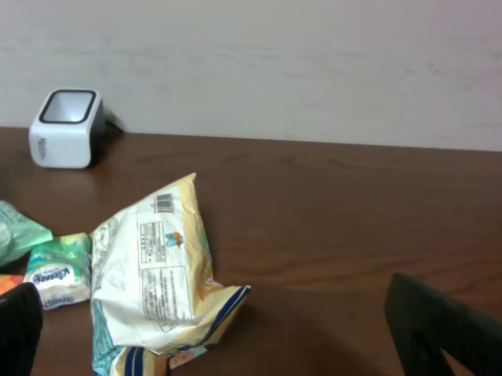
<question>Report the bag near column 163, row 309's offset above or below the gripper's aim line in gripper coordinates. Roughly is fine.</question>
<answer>4 in down</answer>
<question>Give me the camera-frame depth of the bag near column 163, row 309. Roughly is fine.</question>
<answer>9 in</answer>
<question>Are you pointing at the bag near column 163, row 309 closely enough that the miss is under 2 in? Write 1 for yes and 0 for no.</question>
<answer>0</answer>
